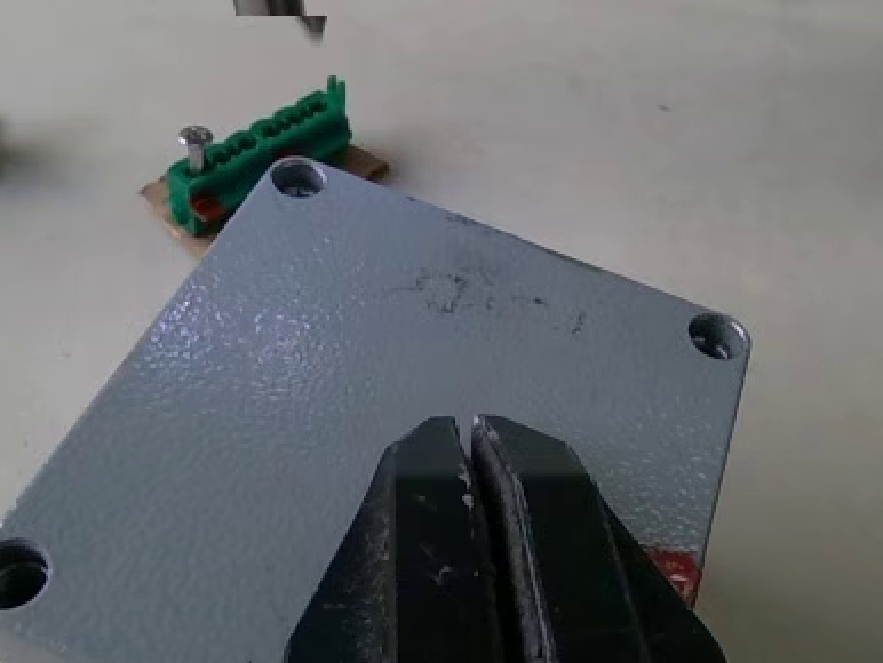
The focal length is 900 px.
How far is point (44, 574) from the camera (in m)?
0.102
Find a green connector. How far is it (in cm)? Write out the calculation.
Position in the image: (314, 126)
Edges: (169, 210), (343, 114)
Size in pixels = sqrt((343 - 169)**2 + (210 - 114)**2) = 199 px
True size ~ 4.5 cm
Distance from the camera = focal length * true size / size in pixels = 900 * 4.5 / 199 = 20.4 cm
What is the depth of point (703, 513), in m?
0.106
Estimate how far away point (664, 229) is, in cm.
21.5
